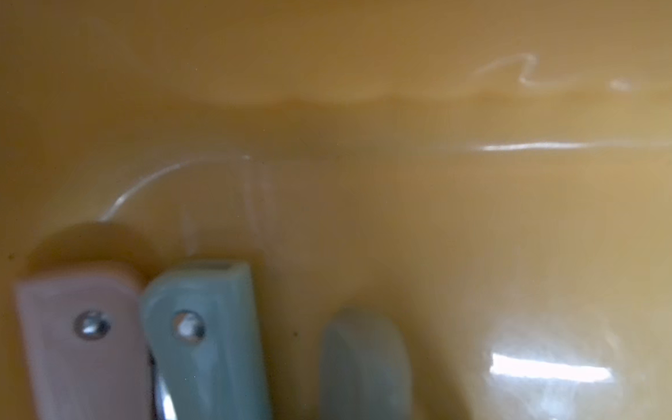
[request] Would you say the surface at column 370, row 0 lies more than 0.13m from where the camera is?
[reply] No.
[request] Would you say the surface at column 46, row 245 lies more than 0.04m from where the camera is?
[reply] Yes.
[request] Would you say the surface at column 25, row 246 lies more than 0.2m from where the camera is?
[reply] No.
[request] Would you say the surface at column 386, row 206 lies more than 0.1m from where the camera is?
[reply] No.
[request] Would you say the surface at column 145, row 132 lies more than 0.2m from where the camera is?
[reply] No.
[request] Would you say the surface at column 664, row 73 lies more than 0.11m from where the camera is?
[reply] No.
